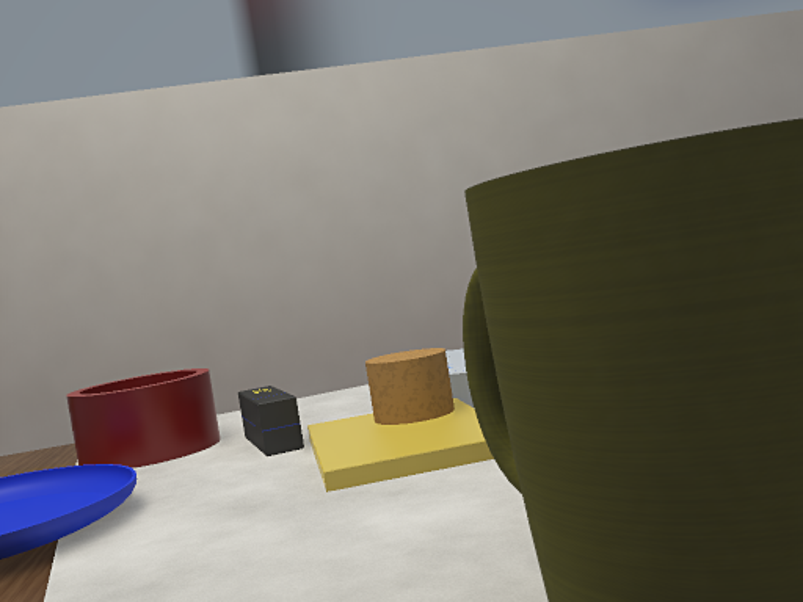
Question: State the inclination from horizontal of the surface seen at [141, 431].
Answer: Roughly 90 deg.

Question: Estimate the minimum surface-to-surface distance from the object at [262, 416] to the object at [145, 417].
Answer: Roughly 0.02 m.

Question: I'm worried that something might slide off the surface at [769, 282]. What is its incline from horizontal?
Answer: Roughly 89 deg.

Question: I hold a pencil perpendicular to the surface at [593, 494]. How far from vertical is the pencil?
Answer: Roughly 86 deg.

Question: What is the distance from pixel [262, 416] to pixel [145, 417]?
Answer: Roughly 0.08 m.

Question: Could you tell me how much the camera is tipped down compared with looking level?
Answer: Roughly 3 deg.

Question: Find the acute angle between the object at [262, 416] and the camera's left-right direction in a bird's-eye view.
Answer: Roughly 70 deg.

